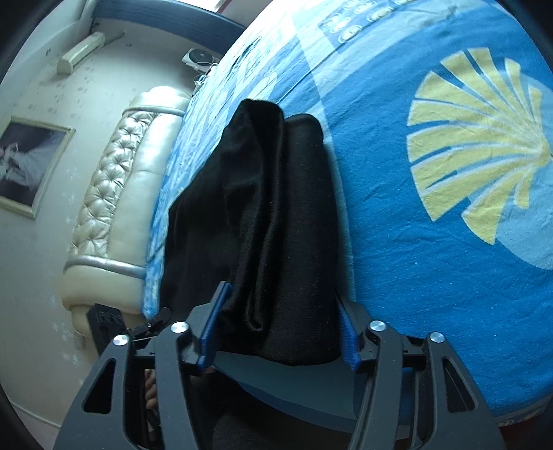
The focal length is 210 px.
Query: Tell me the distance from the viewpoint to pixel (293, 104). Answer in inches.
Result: 7.8 inches
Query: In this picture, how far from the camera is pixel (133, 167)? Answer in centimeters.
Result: 111.3 centimeters
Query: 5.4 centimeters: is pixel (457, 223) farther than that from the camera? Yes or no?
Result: Yes
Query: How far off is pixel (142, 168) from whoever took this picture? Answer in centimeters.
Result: 113.3 centimeters
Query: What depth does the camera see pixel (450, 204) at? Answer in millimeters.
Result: 73 millimeters
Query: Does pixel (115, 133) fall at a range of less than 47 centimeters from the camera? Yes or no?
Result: No
